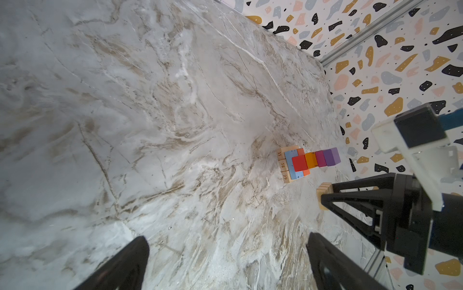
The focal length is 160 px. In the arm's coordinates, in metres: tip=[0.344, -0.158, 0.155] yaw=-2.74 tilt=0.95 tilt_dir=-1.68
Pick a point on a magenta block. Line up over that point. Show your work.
Magenta block: at (319, 154)
Where the gripper would land: (161, 227)
Gap right in the picture ≈ 0.264 m
Gap up in the picture ≈ 0.117 m
Picture right, in the arm's axes = (cos(yaw), sin(yaw)) = (cos(-2.74), sin(-2.74)) = (-0.920, -0.391)
Picture up, in the arm's axes = (-sin(yaw), cos(yaw)) = (0.391, -0.920)
Move = gap right × picture right + gap up × picture up = 0.264 × (-0.920, -0.391) + 0.117 × (0.391, -0.920) = (-0.197, -0.211) m
Goal = tip + move = (0.344, -0.158) + (-0.197, -0.211) = (0.147, -0.369) m
Distance to move = √((-0.197)² + (-0.211)²) = 0.289 m
Lined up before the move (within 0.02 m)? 0.289 ≥ 0.02, so no
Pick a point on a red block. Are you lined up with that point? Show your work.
Red block: at (299, 163)
Where the gripper would land: (161, 227)
Gap right in the picture ≈ 0.252 m
Gap up in the picture ≈ 0.106 m
Picture right, in the arm's axes = (cos(yaw), sin(yaw)) = (cos(-2.74), sin(-2.74)) = (-0.920, -0.391)
Picture up, in the arm's axes = (-sin(yaw), cos(yaw)) = (0.391, -0.920)
Move = gap right × picture right + gap up × picture up = 0.252 × (-0.920, -0.391) + 0.106 × (0.391, -0.920) = (-0.190, -0.196) m
Goal = tip + move = (0.344, -0.158) + (-0.190, -0.196) = (0.154, -0.354) m
Distance to move = √((-0.190)² + (-0.196)²) = 0.273 m
Lined up (within 0.02 m)? 0.273 ≥ 0.02, so no
